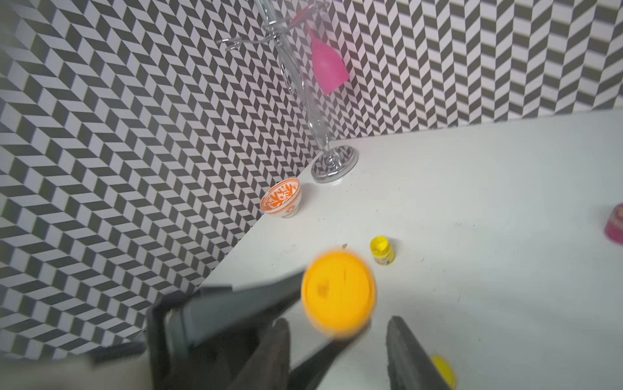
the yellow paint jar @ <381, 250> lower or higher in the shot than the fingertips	higher
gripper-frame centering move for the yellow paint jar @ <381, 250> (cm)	8 to the right / 12 down
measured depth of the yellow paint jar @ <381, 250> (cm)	33
